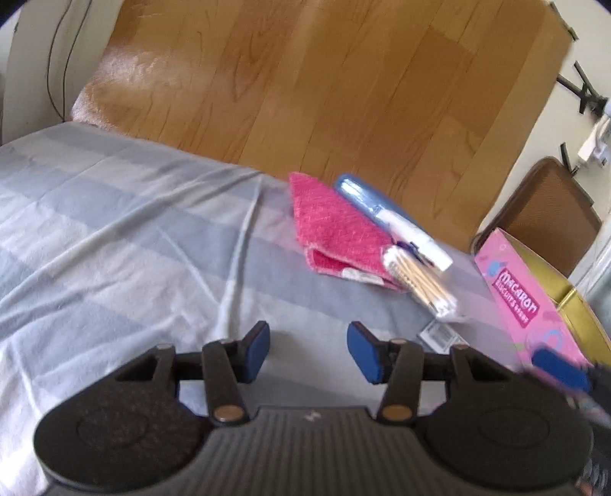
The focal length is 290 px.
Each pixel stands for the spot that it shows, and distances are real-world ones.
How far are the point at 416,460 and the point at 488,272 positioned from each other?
16.48 inches

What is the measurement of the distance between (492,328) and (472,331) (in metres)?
0.050

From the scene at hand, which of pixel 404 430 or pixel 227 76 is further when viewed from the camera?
pixel 227 76

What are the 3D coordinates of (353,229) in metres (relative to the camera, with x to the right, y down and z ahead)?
(0.036, -0.029, 0.254)

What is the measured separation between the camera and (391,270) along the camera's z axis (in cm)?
22.3

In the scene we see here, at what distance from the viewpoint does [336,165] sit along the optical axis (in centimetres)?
40.9

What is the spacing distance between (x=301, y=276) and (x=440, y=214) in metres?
0.358

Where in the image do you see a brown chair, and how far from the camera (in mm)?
(546,206), 417 mm

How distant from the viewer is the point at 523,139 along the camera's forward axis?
0.371 m

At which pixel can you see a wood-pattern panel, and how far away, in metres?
[325,76], 0.346 metres

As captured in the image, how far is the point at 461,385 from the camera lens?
6.5cm

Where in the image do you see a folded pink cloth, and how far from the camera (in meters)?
[336,229], 0.243 meters

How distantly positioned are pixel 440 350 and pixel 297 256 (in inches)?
5.42

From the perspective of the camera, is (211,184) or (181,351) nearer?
(181,351)

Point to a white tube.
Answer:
(412, 234)

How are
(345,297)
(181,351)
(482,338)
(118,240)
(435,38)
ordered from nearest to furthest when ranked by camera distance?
(181,351) → (118,240) → (345,297) → (482,338) → (435,38)

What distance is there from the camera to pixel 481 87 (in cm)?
32.8

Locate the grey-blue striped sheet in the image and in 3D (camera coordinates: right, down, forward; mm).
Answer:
(133, 236), at (-129, -18, 175)

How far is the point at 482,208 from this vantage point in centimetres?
46.0

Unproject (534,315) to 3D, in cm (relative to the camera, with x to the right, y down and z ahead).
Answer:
(25.8, 6.3, 25.5)

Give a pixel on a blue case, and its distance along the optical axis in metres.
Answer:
[359,194], 0.307 metres

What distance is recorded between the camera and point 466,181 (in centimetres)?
43.2

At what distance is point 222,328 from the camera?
15.2 cm
